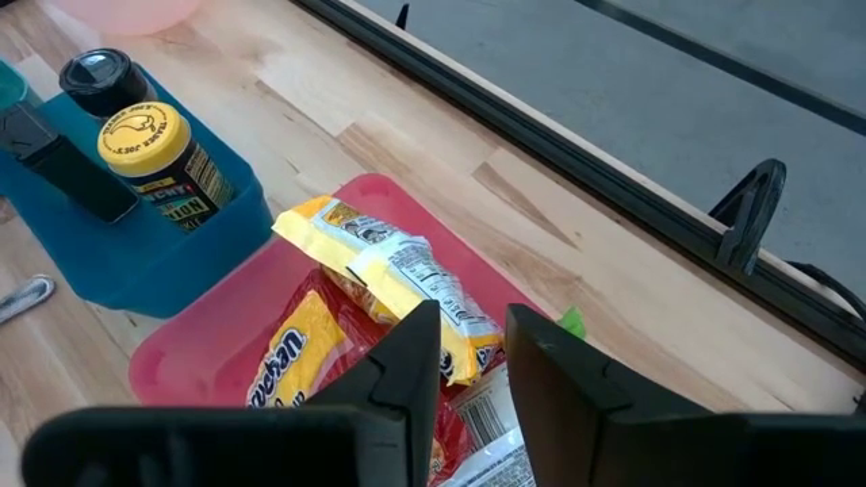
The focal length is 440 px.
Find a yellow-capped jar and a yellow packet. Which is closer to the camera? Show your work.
Yellow-capped jar: pixel (152, 153), depth ≈ 24.8 cm
Yellow packet: pixel (359, 245), depth ≈ 20.2 cm
Compare the depths: 20.2 < 24.8
Closer: yellow packet
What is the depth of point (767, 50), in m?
1.639
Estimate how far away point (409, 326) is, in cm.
8.8
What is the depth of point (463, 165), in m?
0.372
